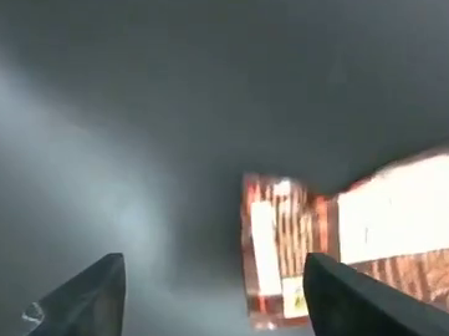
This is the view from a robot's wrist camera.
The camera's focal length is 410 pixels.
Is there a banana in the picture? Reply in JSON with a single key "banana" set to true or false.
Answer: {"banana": false}
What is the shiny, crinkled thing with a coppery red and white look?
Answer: A shiny wrapper or packet
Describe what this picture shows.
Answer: A blurry close-up of a shiny, coppery red and white wrapper on a dark grey surface, with two dark gripper fingertips at the bottom edge.
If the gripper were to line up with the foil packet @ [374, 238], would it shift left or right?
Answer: right
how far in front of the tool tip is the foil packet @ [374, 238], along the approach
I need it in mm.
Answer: 73 millimetres
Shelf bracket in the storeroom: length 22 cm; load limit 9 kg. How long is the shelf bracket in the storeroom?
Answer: The shelf bracket is 22 cm long.
